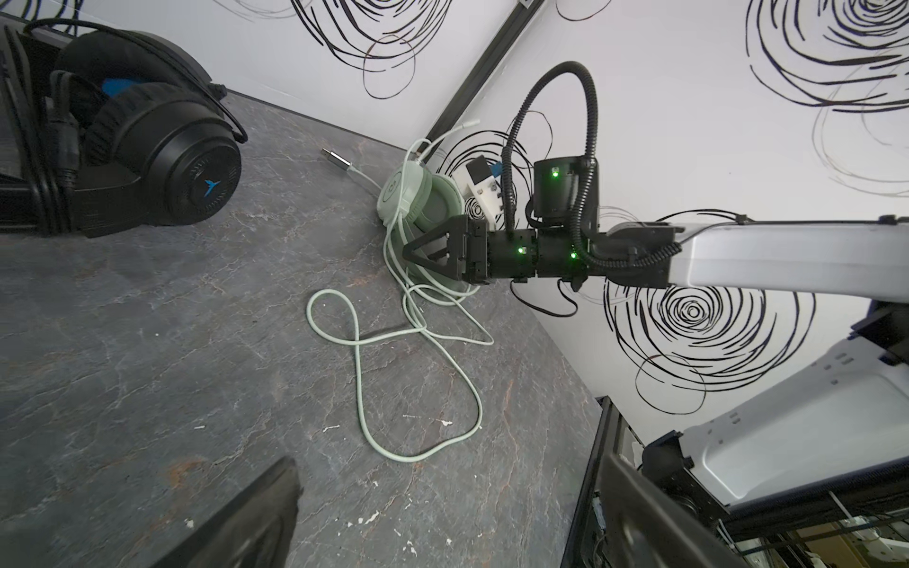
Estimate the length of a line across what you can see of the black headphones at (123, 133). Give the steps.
True size ≈ 14.9 cm
Opposite edges: (123, 30), (123, 229)
Apparent size = 229 - 30 = 199 px
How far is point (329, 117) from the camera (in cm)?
62.4
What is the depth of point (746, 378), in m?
0.58
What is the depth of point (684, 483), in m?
0.36
